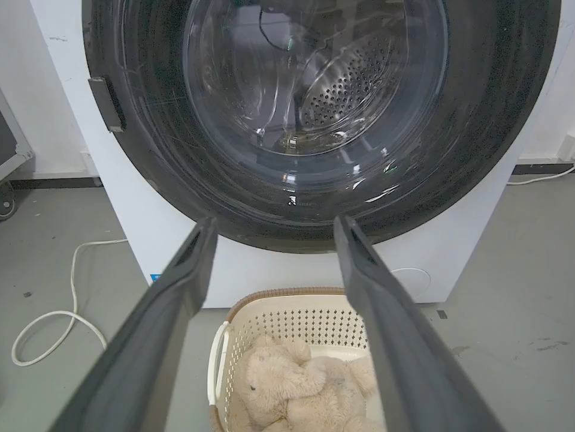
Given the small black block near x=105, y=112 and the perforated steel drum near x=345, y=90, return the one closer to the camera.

the small black block

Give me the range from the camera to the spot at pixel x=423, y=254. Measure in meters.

roughly 0.521 meters

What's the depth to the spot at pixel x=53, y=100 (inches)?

roughly 34.4 inches

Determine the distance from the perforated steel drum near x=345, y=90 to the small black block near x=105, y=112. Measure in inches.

roughly 11.7 inches

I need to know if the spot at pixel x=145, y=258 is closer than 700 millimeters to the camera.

yes

